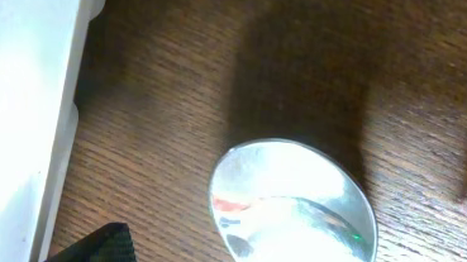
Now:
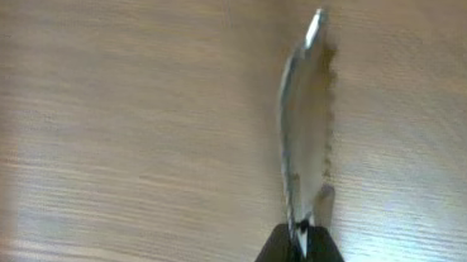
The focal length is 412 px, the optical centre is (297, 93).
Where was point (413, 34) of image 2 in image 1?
out of view
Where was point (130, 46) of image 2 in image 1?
out of view
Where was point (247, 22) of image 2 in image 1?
out of view
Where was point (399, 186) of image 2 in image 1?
out of view
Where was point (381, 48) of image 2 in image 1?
out of view
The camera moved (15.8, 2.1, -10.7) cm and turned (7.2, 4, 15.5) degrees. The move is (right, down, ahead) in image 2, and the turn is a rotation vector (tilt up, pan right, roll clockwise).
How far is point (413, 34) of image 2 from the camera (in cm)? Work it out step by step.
Same point in image 1: out of view, so can't triangulate
Depth ≈ 20.6 cm
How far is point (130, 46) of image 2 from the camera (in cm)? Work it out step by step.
Same point in image 1: out of view, so can't triangulate
Depth ≈ 21.1 cm
